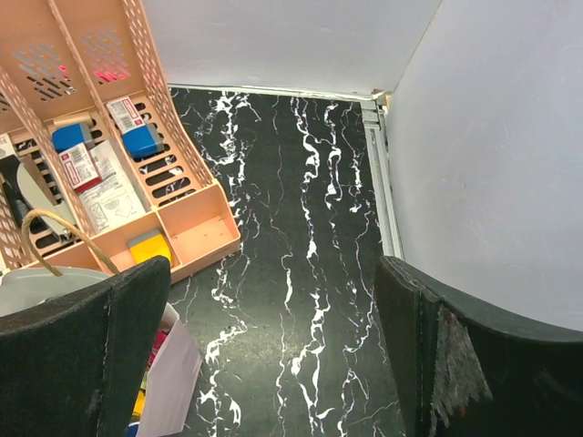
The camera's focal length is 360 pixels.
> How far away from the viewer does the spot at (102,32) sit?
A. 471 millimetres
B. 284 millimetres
A
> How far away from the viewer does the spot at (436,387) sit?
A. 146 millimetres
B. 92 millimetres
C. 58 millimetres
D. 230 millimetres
B
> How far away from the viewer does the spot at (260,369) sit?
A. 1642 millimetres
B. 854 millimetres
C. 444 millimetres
C
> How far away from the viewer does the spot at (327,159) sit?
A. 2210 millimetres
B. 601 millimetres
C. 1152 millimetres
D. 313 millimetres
B
